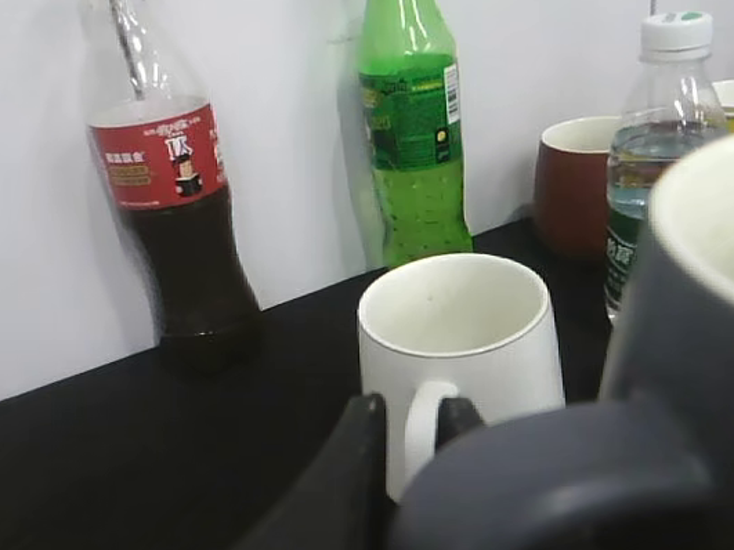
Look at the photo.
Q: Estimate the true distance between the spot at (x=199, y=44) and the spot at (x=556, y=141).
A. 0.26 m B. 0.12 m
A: A
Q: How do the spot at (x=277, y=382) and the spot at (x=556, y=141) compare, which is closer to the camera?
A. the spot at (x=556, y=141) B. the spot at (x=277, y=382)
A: B
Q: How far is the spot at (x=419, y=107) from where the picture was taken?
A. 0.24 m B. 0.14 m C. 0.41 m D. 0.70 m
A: C
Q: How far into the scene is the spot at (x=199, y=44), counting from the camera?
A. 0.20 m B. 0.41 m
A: B
